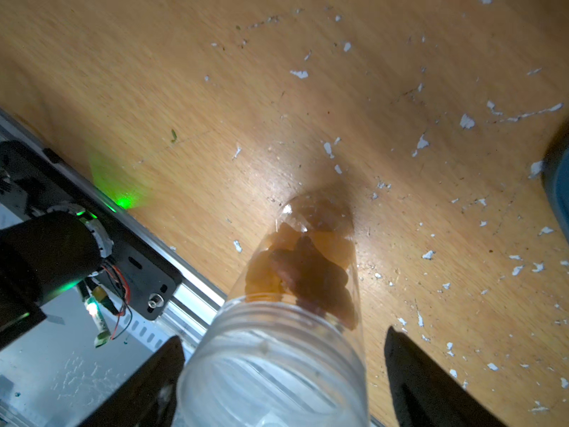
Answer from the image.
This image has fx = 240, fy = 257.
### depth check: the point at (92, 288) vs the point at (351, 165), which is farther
The point at (92, 288).

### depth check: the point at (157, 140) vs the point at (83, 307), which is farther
The point at (83, 307).

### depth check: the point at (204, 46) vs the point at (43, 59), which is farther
The point at (43, 59).

